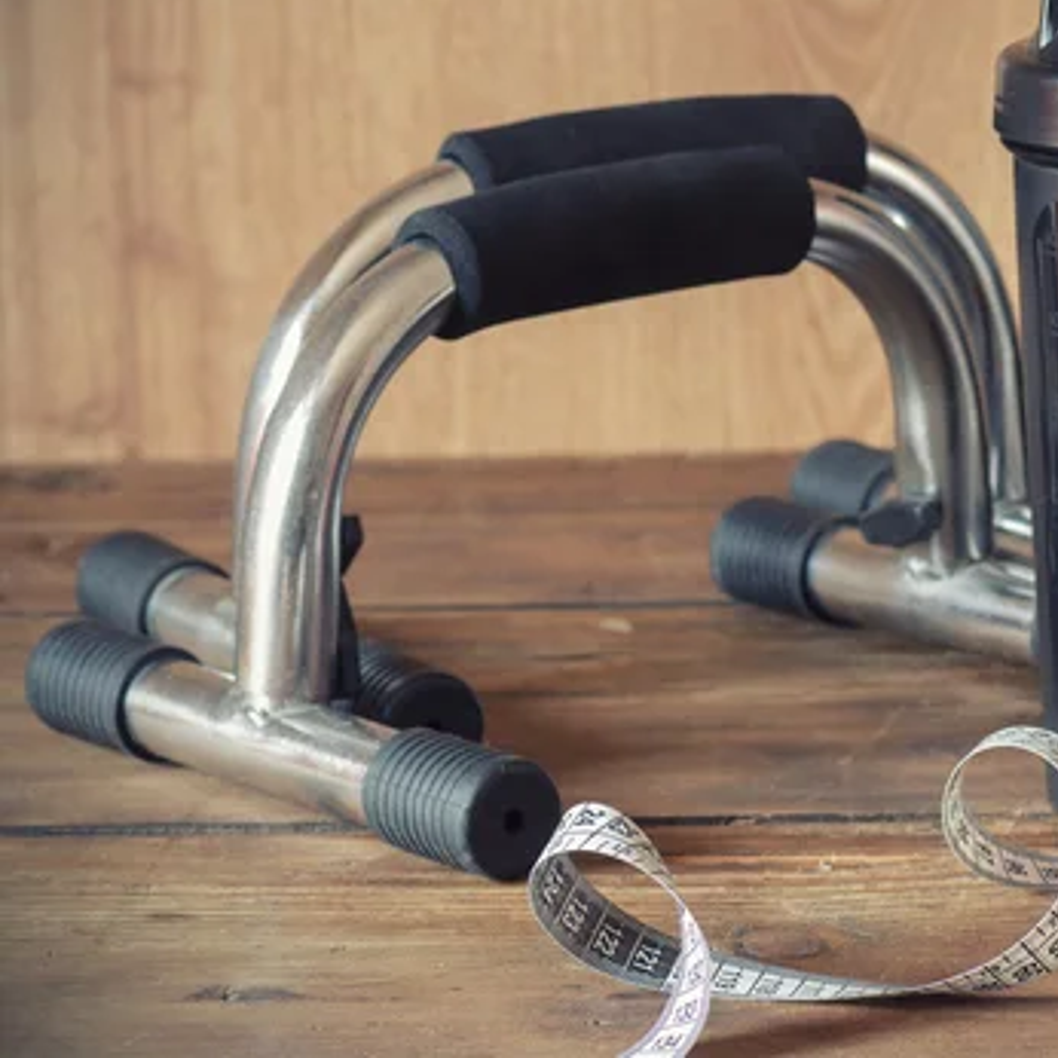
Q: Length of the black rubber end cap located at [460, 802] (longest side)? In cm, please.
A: about 4.8 centimetres
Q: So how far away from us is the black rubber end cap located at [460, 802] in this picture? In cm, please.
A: about 107.5 centimetres
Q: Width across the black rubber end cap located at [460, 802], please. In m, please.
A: about 0.031 metres
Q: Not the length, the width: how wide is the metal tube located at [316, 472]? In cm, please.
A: about 2.3 centimetres
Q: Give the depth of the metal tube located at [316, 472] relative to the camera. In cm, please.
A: about 111.2 centimetres
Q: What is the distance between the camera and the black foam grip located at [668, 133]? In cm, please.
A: about 122.7 centimetres
